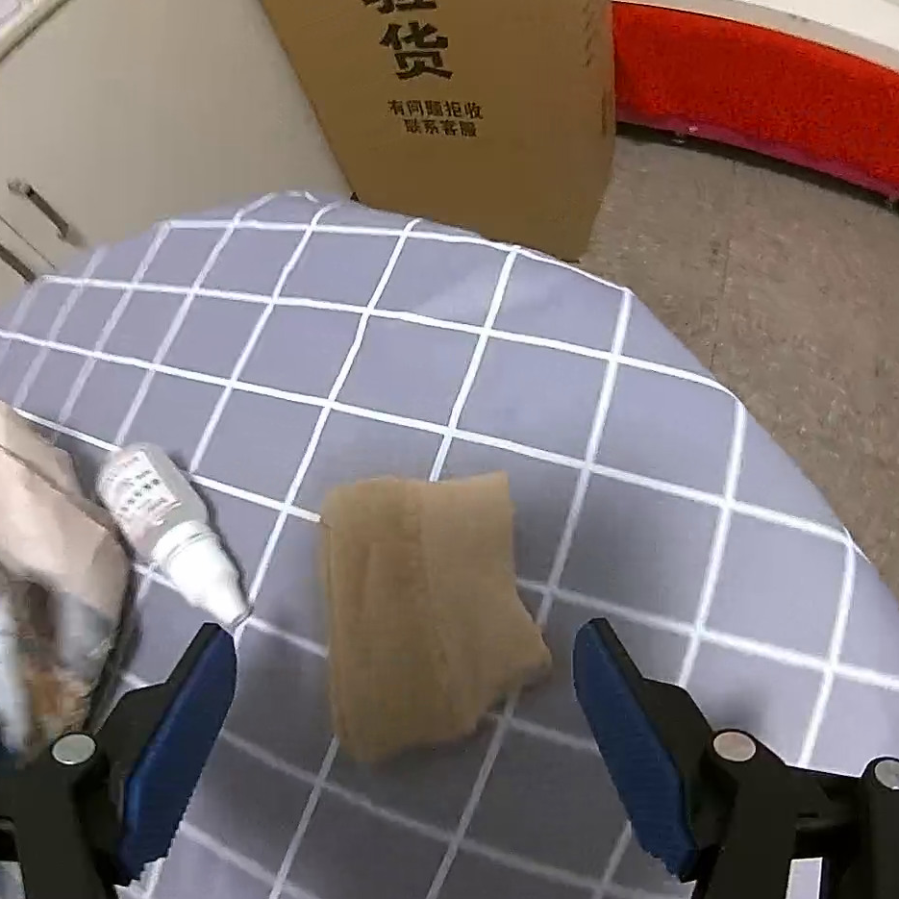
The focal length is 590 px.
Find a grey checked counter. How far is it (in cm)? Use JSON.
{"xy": [499, 386], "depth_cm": 16.2}
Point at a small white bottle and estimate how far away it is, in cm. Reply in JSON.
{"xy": [172, 530], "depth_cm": 15.2}
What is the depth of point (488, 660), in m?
0.129
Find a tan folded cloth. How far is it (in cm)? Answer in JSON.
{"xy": [422, 597], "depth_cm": 13.3}
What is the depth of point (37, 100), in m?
0.453
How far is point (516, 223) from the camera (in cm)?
97.0
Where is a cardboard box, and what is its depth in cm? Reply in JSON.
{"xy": [451, 59], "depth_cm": 67.7}
